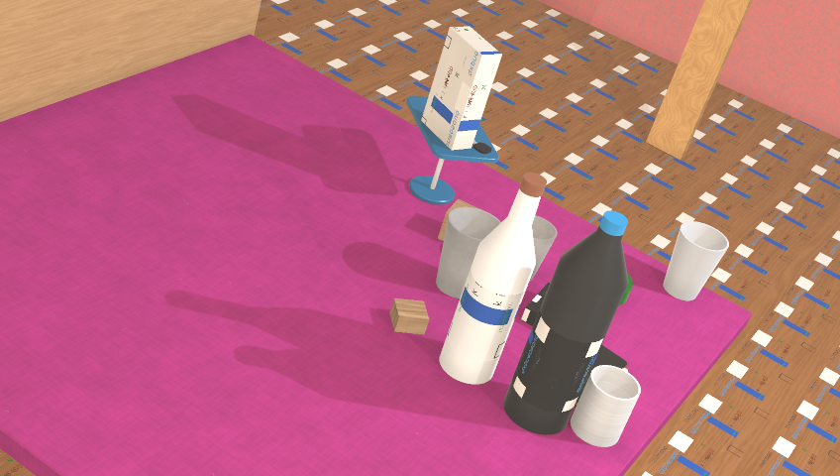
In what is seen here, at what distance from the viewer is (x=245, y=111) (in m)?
2.144

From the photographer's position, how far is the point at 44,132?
1.931 metres

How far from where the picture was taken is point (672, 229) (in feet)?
11.683

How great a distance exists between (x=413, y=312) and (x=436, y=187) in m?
0.379

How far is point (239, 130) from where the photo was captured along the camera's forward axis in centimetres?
208.8

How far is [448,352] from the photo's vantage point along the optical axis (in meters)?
1.701

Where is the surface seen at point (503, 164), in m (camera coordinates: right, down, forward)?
(0.234, -0.207, 3.614)

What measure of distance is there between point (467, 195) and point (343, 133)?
0.789 feet

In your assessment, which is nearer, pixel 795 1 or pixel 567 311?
pixel 567 311

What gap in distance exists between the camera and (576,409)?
1682 mm

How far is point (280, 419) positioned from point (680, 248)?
74.1 cm

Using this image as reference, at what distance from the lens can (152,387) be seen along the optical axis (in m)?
1.538

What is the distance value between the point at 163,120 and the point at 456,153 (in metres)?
0.475

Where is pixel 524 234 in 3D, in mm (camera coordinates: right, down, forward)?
(130, -4, 1600)

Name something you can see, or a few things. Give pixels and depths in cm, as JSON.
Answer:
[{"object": "bottle", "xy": [569, 329], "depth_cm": 156.8}, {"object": "cup", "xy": [462, 247], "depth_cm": 180.4}]

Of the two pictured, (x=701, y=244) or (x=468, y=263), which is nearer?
(x=468, y=263)

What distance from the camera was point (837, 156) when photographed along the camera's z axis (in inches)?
168.38

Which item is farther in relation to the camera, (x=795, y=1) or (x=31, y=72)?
(x=795, y=1)
